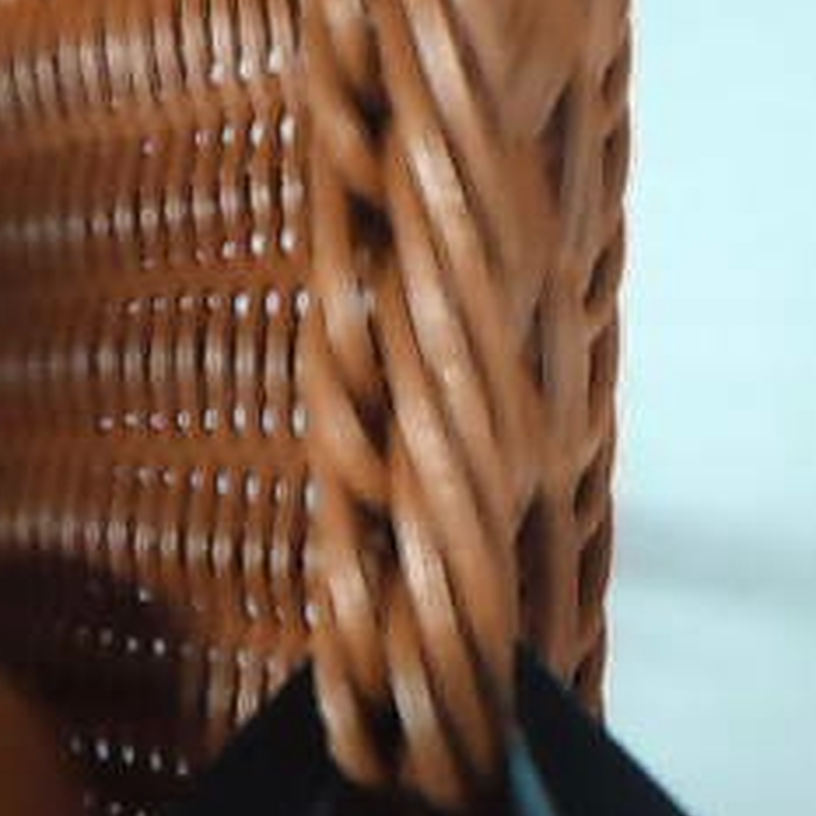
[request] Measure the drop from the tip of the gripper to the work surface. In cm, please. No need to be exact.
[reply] 16 cm
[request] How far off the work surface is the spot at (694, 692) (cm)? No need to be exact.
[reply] 0 cm
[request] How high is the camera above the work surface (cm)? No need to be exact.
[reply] 26 cm
